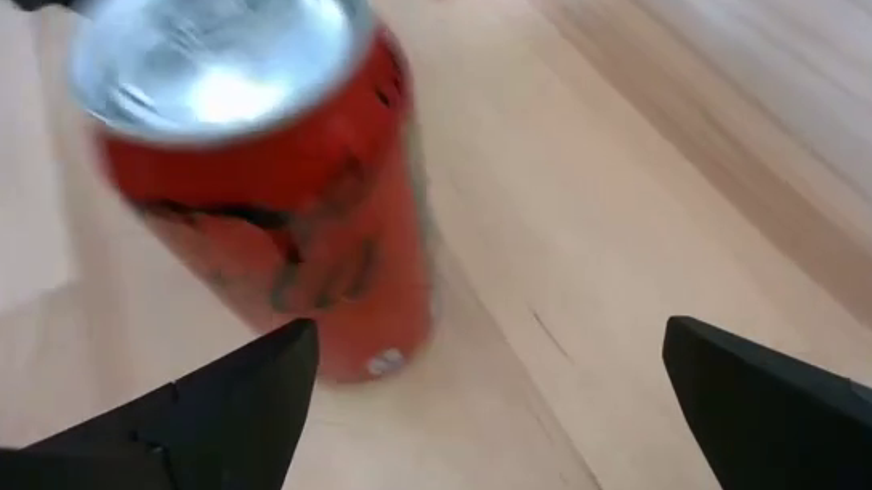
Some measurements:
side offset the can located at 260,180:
left 0.045 meters
